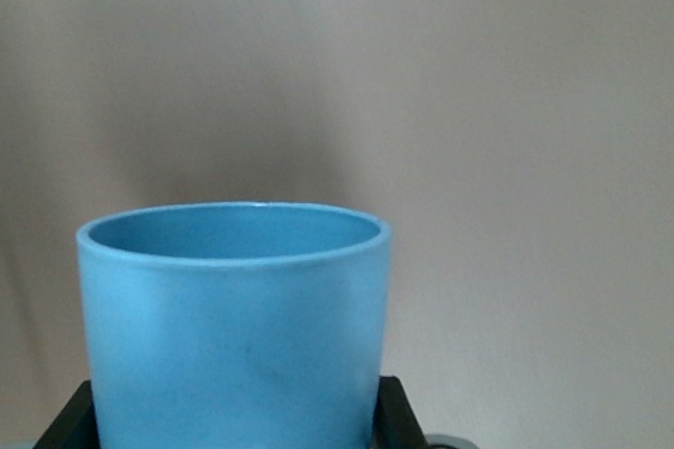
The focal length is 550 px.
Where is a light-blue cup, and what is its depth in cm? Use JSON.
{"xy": [236, 314], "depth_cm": 11.9}
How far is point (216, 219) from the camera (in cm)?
19.2
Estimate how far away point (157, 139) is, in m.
0.315
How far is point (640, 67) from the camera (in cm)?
28.8
